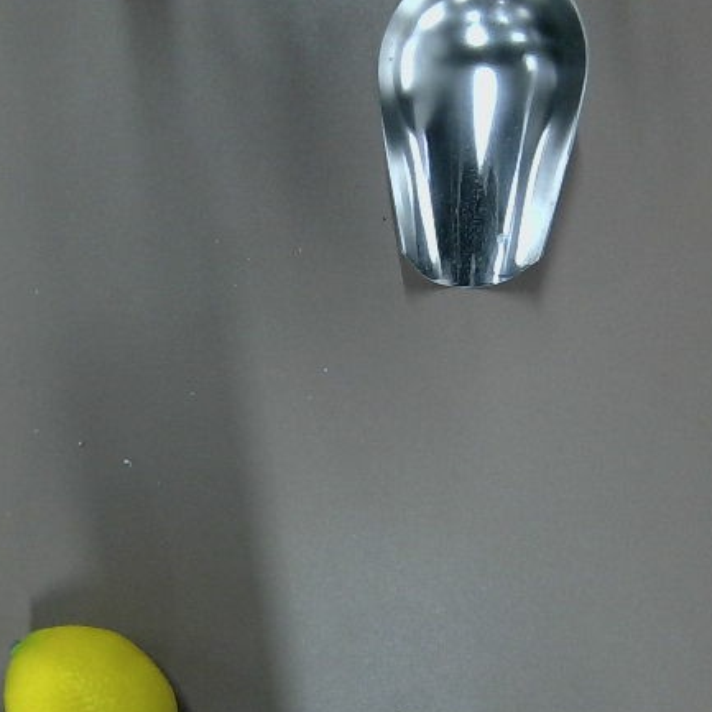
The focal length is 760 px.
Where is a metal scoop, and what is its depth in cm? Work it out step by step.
Pixel: (482, 73)
Endpoints: (385, 140), (573, 140)
Size in pixels = 573 - 385 = 188 px
Actual size ≈ 9.1 cm
Distance from the camera = focal length × actual size / size in pixels = 760 × 9.1 / 188 = 36.8 cm
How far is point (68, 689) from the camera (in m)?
0.348
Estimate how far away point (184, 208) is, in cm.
39.8
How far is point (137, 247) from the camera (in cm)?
40.0
